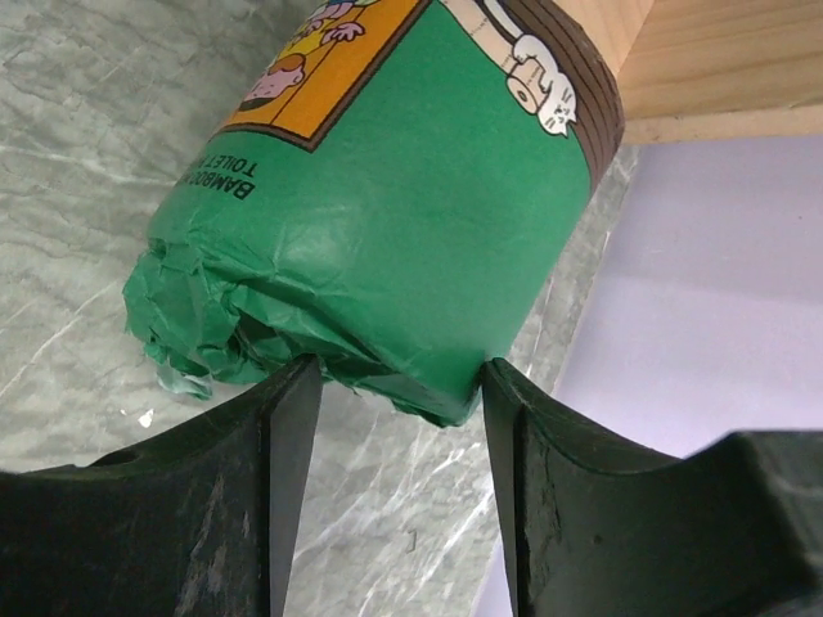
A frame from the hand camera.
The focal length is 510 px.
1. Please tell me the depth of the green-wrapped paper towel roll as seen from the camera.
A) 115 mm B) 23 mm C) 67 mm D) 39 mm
A
